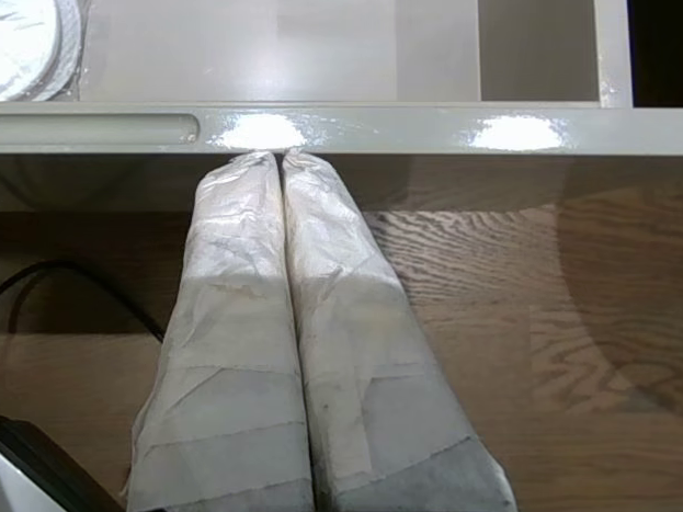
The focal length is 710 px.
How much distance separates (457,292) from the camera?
88.9cm

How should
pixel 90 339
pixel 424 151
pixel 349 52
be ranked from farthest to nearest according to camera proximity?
pixel 90 339 > pixel 349 52 > pixel 424 151

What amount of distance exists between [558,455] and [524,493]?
0.060 m

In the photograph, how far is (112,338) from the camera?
2.678ft

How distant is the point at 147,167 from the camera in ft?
0.956

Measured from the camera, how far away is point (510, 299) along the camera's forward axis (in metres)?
0.900

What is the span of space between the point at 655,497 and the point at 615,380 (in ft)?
0.458

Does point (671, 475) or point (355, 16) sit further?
point (671, 475)

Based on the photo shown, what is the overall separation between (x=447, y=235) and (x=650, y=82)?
327 mm

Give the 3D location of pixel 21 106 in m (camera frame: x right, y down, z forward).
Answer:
(-0.123, -0.057, 0.256)

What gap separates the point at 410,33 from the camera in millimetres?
479

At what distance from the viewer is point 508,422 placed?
89.2 centimetres

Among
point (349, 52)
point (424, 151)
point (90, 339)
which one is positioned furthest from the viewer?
point (90, 339)

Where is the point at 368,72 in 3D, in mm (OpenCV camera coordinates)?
(17, -121, 473)

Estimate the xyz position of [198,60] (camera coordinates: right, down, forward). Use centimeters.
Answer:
(-9.4, -12.9, 45.6)

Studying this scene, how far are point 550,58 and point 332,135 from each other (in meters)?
0.170

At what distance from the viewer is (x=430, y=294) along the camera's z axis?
88.5 centimetres

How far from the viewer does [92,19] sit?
17.56 inches

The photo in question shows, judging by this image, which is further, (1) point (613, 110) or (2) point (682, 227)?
(2) point (682, 227)

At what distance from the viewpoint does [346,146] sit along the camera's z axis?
0.899 ft

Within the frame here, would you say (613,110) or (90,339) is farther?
(90,339)

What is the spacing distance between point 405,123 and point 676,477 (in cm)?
80.1

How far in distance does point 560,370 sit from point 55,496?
59.7cm
